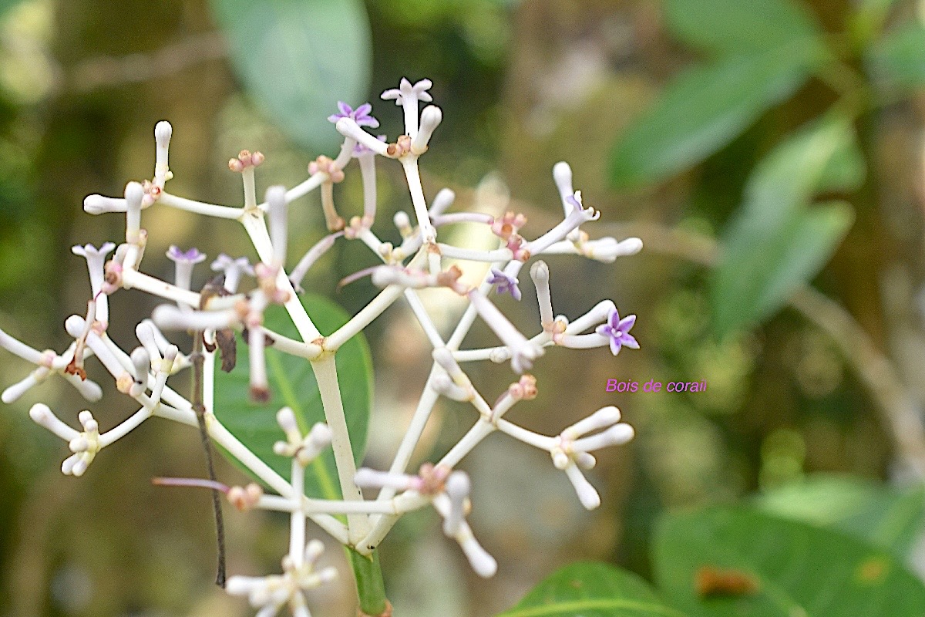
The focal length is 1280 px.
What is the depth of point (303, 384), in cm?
27.8
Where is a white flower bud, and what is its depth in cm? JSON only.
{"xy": [133, 212], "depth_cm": 19.6}
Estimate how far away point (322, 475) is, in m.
0.255
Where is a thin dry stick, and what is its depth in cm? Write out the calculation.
Position in the image: (208, 450)
Opposite edges: (193, 334), (223, 588)
Size in pixels = √((223 − 193)² + (588 − 334)²) = 256 px
Real size ≈ 3.9 cm
Distance from the camera = focal length × real size ÷ size in pixels = 1280 × 3.9 ÷ 256 = 19.5 cm
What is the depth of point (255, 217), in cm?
21.0
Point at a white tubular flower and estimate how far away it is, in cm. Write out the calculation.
Position in the image: (459, 524)
Opposite edges: (445, 480), (484, 578)
Size in pixels = √((484 − 445)² + (578 − 480)²) = 105 px
Real size ≈ 1.4 cm
Distance from the camera = focal length × real size ÷ size in pixels = 1280 × 1.4 ÷ 105 = 17.1 cm
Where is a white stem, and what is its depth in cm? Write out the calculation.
Position in the image: (339, 439)
Opposite edges: (323, 357), (360, 538)
Size in pixels = √((360 − 323)² + (538 − 357)²) = 185 px
Real size ≈ 2.9 cm
Distance from the camera = focal length × real size ÷ size in pixels = 1280 × 2.9 ÷ 185 = 20.1 cm
